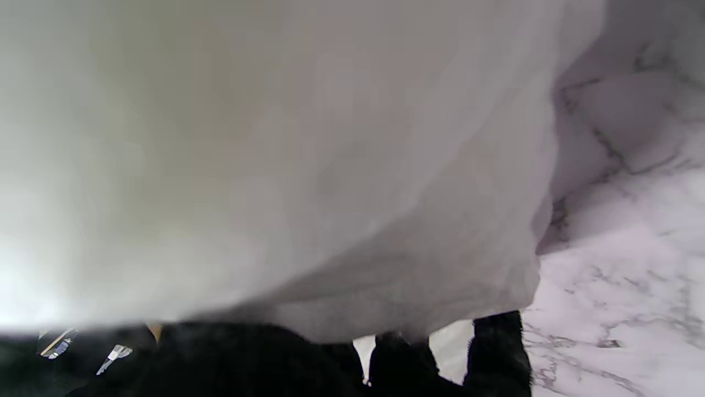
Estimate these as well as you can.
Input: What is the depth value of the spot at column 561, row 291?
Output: Judging by eye, the spot at column 561, row 291 is 6.7 inches from the camera.
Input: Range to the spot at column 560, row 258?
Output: The z-distance from the camera to the spot at column 560, row 258 is 6.1 inches.
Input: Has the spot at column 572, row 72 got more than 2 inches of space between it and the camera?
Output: yes
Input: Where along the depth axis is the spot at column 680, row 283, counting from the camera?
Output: The distance from the camera to the spot at column 680, row 283 is 5.4 inches.
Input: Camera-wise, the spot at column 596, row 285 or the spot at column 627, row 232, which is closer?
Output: For the spot at column 596, row 285 versus the spot at column 627, row 232, closer to the camera is the spot at column 627, row 232.
